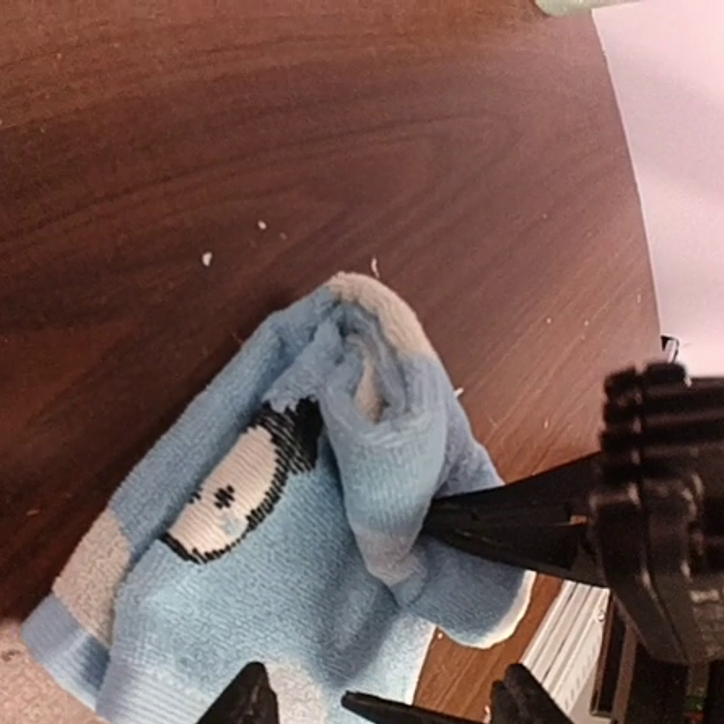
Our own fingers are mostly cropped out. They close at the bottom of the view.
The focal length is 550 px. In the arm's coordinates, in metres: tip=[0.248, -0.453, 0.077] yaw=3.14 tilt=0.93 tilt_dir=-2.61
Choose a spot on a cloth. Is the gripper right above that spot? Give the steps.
Cloth: pixel (259, 540)
Spot straight below the gripper: (226, 615)
Gap right in the picture ≈ 0.011 m
Gap up in the picture ≈ 0.018 m
Picture right, in the arm's axes = (cos(yaw), sin(yaw)) = (cos(3.14), sin(3.14)) = (-1.000, 0.002)
Picture up, in the arm's axes = (-sin(yaw), cos(yaw)) = (-0.002, -1.000)
Move = gap right * picture right + gap up * picture up = 0.011 * (-1.000, 0.002) + 0.018 * (-0.002, -1.000) = (-0.011, -0.018) m
Goal = tip + move = (0.248, -0.453) + (-0.011, -0.018) = (0.237, -0.471) m
Distance to move = sqrt((-0.011)^2 + (-0.018)^2) = 0.021 m
Lined up (within 0.02 m)? 0.021 >= 0.02, so no
